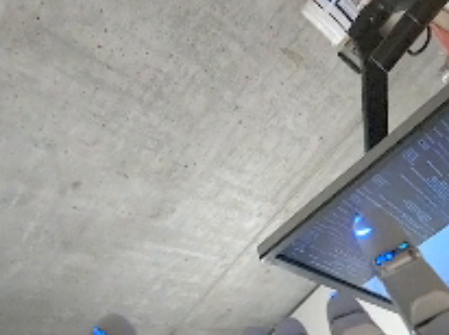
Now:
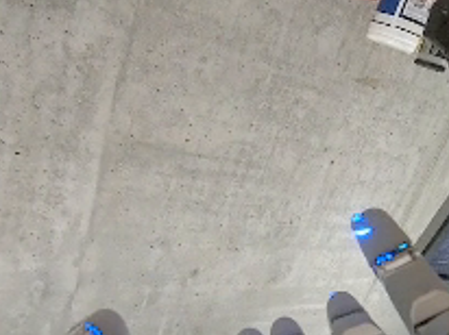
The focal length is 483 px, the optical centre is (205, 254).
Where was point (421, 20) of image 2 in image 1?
[351, 17]
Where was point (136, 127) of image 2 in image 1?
[46, 10]
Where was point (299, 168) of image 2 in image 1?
[207, 116]
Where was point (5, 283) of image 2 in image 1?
out of view
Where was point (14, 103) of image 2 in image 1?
out of view
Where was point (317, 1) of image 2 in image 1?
out of view
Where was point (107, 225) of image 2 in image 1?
out of view
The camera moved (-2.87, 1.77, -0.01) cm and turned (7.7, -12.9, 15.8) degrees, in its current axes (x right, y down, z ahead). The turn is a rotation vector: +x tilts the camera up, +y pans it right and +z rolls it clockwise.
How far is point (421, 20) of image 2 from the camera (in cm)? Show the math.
Match in image 1: (351, 17)
Lens distortion: small, but non-square pixels can throw off triangulation
Depth by eye ≈ 96.9 cm
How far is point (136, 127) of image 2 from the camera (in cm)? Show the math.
Match in image 1: (46, 10)
Lens distortion: small, but non-square pixels can throw off triangulation
Depth by eye ≈ 102.4 cm
